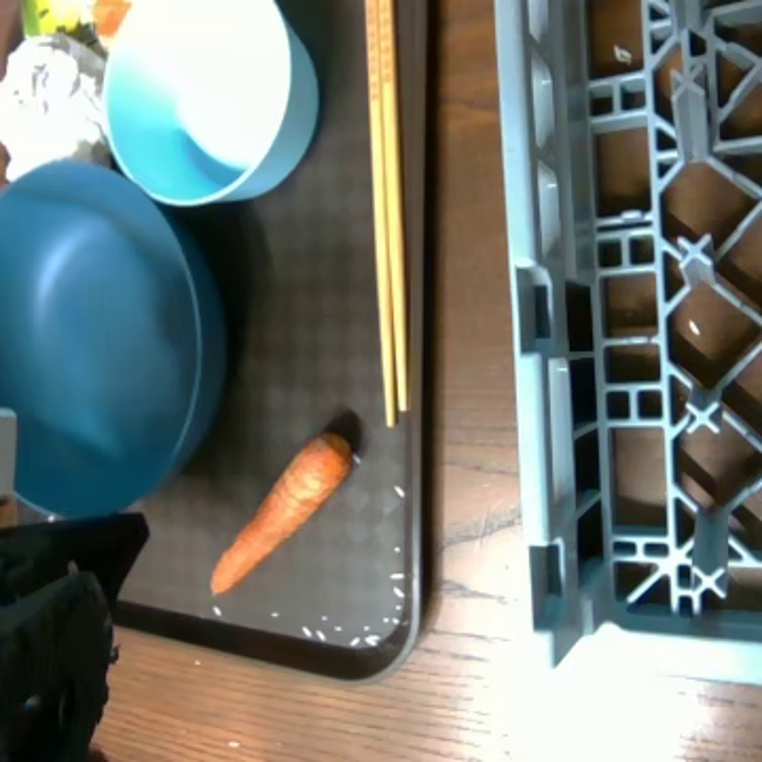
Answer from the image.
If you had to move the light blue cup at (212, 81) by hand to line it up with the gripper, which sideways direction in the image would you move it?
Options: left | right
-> right
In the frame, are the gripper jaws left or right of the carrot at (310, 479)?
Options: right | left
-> right
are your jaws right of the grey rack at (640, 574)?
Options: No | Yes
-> No
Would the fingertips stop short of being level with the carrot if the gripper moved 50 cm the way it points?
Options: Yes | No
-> No
